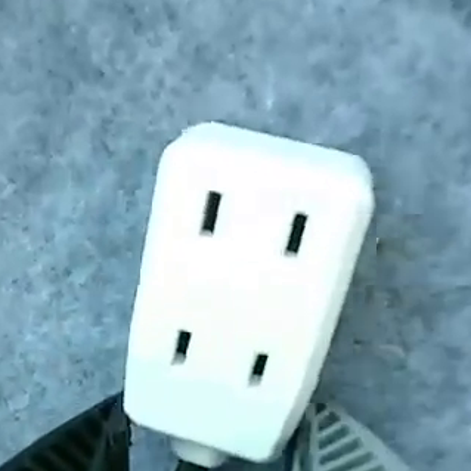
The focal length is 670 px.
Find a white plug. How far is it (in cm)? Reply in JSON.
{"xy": [260, 216], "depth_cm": 9.2}
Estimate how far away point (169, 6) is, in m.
0.102
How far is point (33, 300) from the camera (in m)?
0.126
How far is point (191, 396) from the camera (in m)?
0.106
